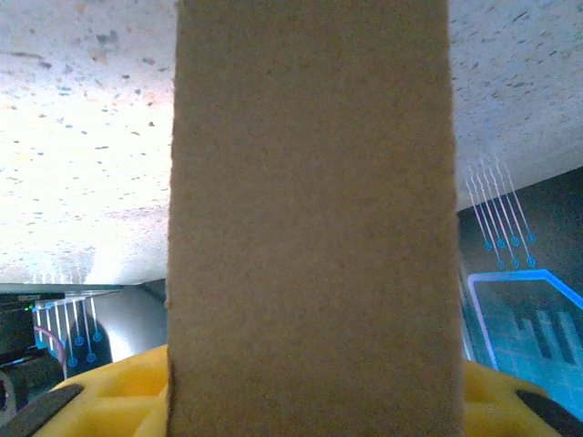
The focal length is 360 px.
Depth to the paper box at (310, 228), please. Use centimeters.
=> The estimated depth of the paper box at (310, 228) from the camera is 5.3 cm.
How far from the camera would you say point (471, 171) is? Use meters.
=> From the viewpoint of this photo, point (471, 171) is 0.324 m away.
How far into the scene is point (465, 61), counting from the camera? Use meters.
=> The z-distance from the camera to point (465, 61) is 0.117 m.
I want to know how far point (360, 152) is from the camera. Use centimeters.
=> In this image, the depth of point (360, 152) is roughly 5.2 cm.
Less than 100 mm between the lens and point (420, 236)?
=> yes
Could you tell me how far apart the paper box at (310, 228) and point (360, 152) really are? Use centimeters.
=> The real-world distance between the paper box at (310, 228) and point (360, 152) is approximately 1.3 cm.
